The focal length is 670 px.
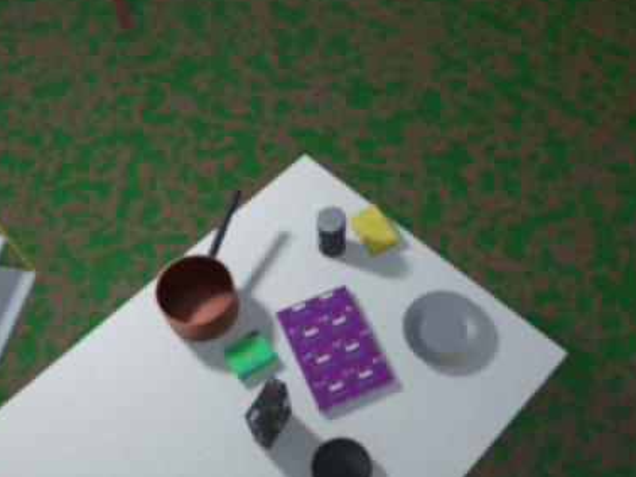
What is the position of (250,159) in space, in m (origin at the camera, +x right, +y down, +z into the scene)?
(-0.272, -0.318, 2.747)

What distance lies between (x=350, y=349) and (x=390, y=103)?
170.2 cm

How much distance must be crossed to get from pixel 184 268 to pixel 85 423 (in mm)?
386

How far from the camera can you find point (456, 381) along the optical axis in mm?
1379

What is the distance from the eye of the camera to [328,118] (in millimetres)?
2849

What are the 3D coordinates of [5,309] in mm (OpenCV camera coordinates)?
(-1115, 255, 2396)

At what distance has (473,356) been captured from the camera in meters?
1.390

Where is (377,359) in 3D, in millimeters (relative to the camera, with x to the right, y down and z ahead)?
(125, 256, 1391)

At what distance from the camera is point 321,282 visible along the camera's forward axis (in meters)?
1.515

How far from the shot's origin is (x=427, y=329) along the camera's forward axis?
1440 millimetres

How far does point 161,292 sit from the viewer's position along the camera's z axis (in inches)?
56.98

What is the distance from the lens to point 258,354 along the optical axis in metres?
1.395

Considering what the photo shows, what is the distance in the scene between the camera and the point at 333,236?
146.6 cm

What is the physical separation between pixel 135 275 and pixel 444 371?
4.727ft

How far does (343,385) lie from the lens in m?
1.363

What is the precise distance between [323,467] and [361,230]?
21.66 inches
